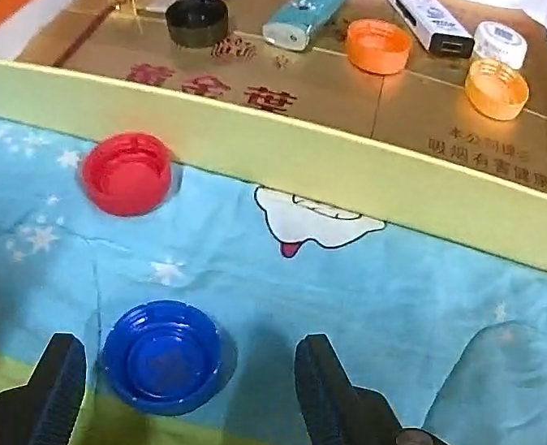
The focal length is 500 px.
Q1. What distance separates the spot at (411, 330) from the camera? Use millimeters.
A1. ~145 mm

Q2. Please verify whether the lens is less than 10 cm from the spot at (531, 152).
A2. No

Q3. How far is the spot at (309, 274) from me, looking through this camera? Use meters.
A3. ~0.154 m

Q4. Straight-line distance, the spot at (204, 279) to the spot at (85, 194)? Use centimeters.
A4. ~5.5 cm

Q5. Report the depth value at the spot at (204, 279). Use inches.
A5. ~5.9 in

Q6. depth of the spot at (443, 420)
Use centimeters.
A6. ~12.8 cm

